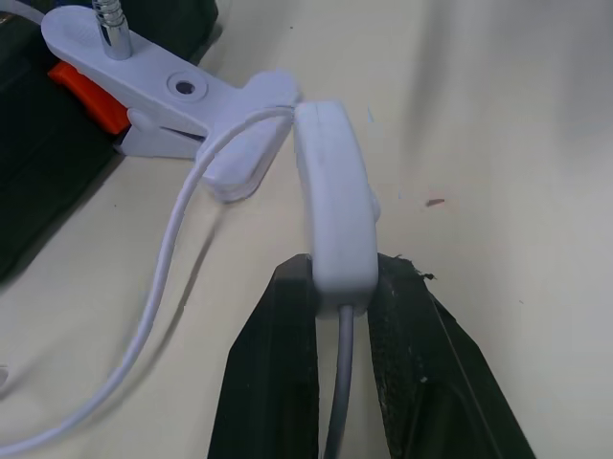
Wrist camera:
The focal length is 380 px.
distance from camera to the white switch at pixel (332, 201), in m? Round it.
0.08

